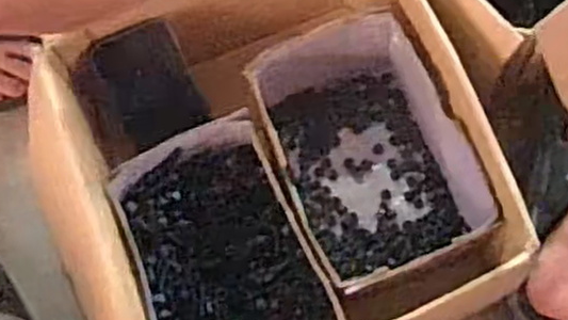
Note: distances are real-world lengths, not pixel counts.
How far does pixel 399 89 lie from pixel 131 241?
0.924ft

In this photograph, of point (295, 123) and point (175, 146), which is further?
point (295, 123)

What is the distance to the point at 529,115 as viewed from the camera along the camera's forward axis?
2.200ft

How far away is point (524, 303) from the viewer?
25.59 inches

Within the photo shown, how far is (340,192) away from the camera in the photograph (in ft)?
2.377

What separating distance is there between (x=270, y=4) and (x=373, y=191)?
197 mm

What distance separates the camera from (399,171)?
0.729 metres

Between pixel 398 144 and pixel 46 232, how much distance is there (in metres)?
0.333

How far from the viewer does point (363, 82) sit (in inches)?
29.45

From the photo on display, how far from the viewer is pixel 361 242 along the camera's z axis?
701mm

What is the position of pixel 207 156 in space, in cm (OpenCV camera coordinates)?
(-6.3, -0.3, 67.1)

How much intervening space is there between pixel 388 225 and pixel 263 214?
11.9 cm

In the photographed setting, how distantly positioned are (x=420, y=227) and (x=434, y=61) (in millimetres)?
149

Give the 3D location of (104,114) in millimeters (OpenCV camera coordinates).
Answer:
(-155, -40, 716)

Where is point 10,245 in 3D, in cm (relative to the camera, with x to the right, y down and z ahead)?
(-24.7, 7.8, 74.8)

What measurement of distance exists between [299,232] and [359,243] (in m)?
0.103

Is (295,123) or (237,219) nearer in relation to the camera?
(237,219)

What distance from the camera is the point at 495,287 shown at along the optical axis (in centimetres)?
57.4

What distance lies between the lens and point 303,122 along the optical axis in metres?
0.740

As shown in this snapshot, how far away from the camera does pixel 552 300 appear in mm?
631
